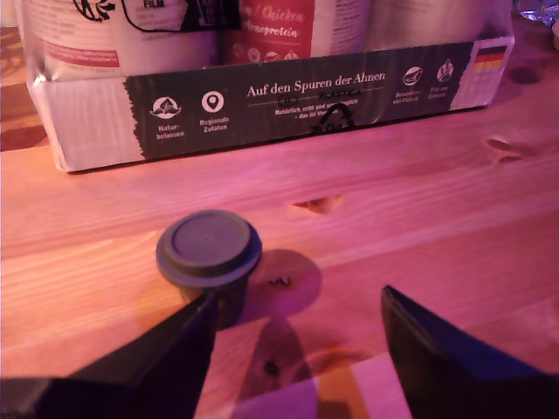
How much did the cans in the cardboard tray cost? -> The photo doesn't show what they cost, so I can't tell.
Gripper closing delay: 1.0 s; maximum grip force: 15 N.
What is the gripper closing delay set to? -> 1.0 s
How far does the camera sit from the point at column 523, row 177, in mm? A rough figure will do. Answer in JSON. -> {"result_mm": 243}
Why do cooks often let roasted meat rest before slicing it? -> Resting helps the meat hold on to more of its juices when it is cut.
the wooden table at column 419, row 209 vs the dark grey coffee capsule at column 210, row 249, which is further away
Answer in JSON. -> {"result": "wooden table"}
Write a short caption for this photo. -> Robot gripper approaching a capsule on a table
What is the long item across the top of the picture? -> It is a cardboard tray holding several cans.
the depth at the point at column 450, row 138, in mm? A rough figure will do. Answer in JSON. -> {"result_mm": 273}
